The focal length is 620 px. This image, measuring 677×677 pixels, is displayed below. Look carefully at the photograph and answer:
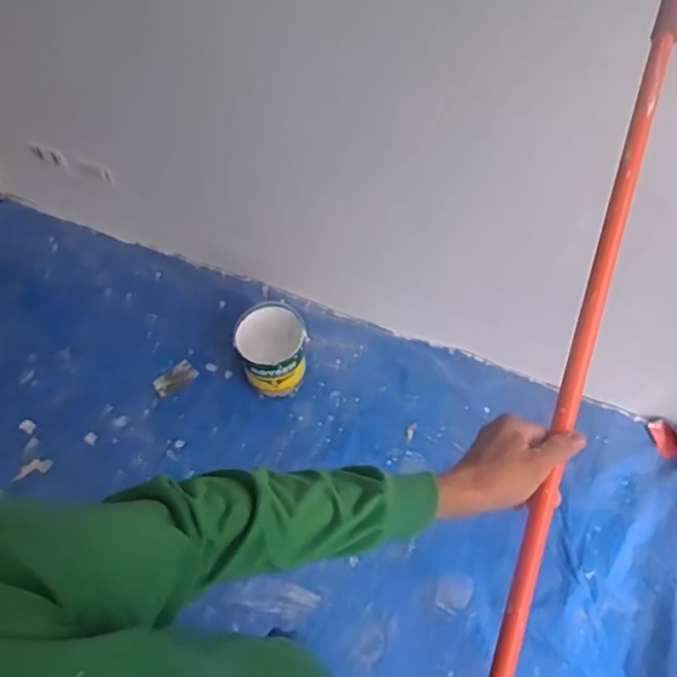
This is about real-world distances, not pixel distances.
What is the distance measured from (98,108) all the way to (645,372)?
158.3 centimetres

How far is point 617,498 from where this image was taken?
1492mm

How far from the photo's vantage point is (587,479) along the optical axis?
59.37 inches

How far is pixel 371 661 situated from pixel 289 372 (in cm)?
68.2

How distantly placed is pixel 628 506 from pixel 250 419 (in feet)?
3.187

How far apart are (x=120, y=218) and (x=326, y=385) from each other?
80.6 cm

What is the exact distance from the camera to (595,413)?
1.568 metres

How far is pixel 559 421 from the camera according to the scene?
0.561 m

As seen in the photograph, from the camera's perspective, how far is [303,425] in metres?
1.654

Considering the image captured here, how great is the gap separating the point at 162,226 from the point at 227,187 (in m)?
0.231

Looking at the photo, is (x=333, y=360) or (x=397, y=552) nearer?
(x=397, y=552)

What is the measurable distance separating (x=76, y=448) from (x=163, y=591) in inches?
54.67

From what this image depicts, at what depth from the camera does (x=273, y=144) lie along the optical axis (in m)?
1.875

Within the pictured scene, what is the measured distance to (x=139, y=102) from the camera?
68.13 inches

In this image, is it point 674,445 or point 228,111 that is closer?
point 674,445

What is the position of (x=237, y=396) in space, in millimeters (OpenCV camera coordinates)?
(-269, 154, 1675)

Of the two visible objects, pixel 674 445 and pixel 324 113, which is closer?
pixel 674 445

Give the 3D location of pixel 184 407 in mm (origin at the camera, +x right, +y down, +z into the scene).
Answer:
(-404, 181, 1662)

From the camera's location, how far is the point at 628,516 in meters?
1.470

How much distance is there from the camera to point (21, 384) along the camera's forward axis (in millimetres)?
1665

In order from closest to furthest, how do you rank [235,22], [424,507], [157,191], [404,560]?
[424,507] → [404,560] → [235,22] → [157,191]

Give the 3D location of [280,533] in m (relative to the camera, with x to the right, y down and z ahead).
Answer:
(-0.042, 0.142, 0.457)

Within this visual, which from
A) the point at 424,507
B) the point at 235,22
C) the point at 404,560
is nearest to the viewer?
the point at 424,507
